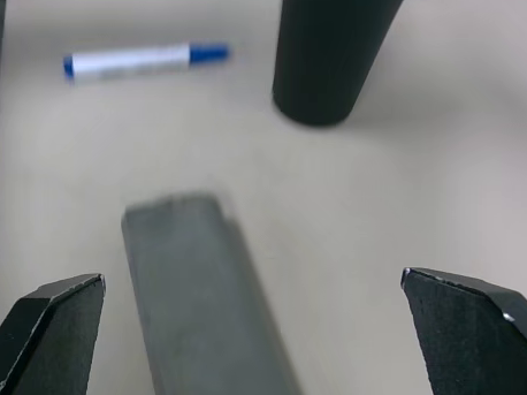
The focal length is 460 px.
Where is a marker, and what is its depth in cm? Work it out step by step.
Location: (173, 57)
Endpoints: (63, 68), (228, 53)
Apparent size = sqrt((228 - 63)**2 + (68 - 53)**2) = 166 px
Actual size ~ 12.9 cm
Depth = focal length * actual size / apparent size = 460 * 12.9 / 166 = 35.7 cm
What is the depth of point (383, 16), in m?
0.258
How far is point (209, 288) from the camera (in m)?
0.236
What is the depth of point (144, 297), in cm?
23.7
